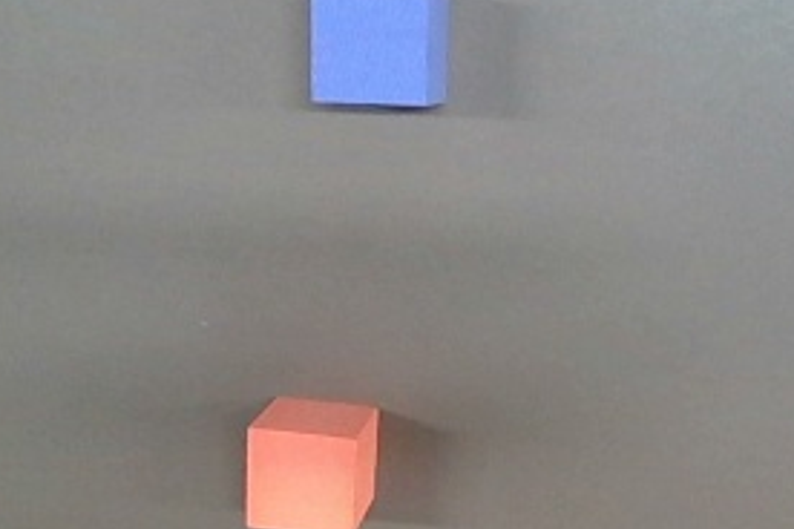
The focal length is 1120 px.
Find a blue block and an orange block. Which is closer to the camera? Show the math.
Blue block: pixel (375, 33), depth ≈ 56.1 cm
Orange block: pixel (312, 472), depth ≈ 61.9 cm
Comparison: 56.1 < 61.9
Closer to the camera: blue block
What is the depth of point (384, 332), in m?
0.660
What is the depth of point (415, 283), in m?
0.651
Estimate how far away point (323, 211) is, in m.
0.647
